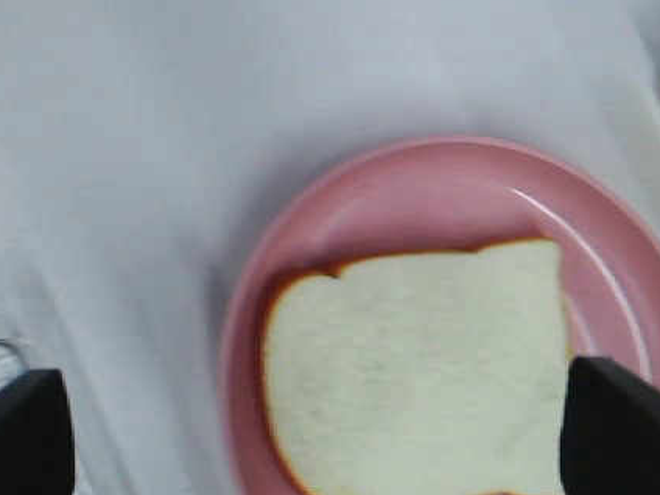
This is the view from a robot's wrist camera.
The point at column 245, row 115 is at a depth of 13.1 inches.
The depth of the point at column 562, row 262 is 13.6 inches.
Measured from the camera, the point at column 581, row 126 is 14.4 inches away.
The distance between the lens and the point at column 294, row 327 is 12.0 inches.
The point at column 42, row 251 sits 12.3 inches from the camera.
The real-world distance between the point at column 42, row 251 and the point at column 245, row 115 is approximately 4.0 inches.
